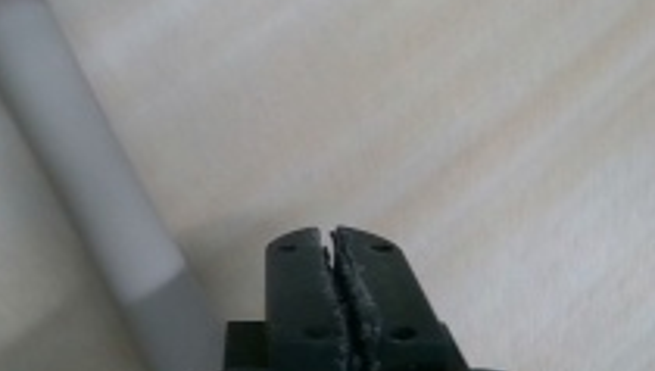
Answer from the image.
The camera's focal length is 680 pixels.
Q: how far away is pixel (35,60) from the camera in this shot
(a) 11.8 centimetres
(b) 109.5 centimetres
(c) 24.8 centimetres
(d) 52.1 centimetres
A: (a) 11.8 centimetres
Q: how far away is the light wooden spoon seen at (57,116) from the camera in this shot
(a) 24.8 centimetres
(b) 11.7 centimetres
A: (b) 11.7 centimetres
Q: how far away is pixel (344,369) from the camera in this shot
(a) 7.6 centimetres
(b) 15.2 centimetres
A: (a) 7.6 centimetres
